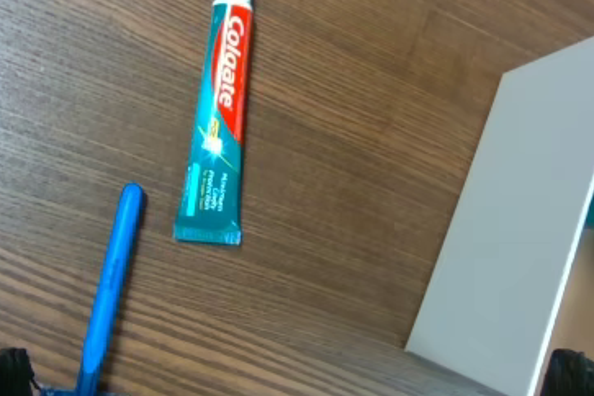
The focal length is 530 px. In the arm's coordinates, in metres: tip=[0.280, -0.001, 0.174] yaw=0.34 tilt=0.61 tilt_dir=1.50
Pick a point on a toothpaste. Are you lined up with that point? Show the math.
Toothpaste: at (208, 216)
Going straight down, the gripper lands at: (189, 287)
Offset right in the picture: about 0.007 m
Offset up in the picture: about 0.036 m
Picture right, in the arm's axes = (cos(yaw), sin(yaw)) = (cos(0.34), sin(0.34)) = (0.943, 0.333)
Picture up, in the arm's axes = (-sin(yaw), cos(yaw)) = (-0.333, 0.943)
Move = offset right * picture right + offset up * picture up = 0.007 * (0.943, 0.333) + 0.036 * (-0.333, 0.943) = (-0.005, 0.036) m
New position = tip + move = (0.280, -0.001) + (-0.005, 0.036) = (0.275, 0.035) m
Distance to move = sqrt((-0.005)^2 + 0.036^2) = 0.036 m
Lined up (within 0.02 m)? 0.036 >= 0.02, so no
